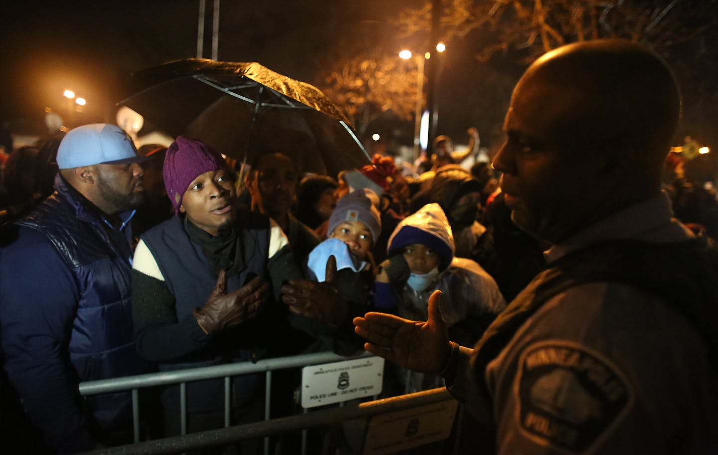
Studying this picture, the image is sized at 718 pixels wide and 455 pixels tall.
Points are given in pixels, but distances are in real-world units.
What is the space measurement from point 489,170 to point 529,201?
729 cm

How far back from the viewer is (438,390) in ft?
7.14

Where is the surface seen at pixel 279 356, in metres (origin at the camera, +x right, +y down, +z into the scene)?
(-0.59, 0.96, 3.00)

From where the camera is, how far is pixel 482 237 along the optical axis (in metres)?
4.66

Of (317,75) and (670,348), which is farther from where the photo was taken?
(317,75)

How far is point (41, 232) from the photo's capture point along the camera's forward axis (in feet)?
7.41

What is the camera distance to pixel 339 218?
3.39 m

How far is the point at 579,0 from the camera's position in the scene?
478 inches

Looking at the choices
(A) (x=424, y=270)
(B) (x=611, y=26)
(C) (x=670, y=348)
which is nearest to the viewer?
(C) (x=670, y=348)

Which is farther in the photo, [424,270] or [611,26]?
[611,26]

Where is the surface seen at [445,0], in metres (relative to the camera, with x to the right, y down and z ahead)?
(2.96, -7.83, 13.95)

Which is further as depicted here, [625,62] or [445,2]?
[445,2]

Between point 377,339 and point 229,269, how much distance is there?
3.39 ft

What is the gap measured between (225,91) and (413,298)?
92.0 inches

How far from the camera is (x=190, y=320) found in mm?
2021

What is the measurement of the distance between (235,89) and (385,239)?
2.21m

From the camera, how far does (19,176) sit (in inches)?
151

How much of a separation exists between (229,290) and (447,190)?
2480mm

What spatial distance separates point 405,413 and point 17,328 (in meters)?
2.09

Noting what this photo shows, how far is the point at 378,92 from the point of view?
30.2 metres

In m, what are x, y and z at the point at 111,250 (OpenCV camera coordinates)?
(-1.55, 0.14, 2.53)

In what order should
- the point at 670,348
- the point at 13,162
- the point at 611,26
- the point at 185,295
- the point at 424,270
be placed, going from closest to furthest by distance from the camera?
the point at 670,348, the point at 185,295, the point at 424,270, the point at 13,162, the point at 611,26

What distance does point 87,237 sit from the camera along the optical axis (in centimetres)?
244
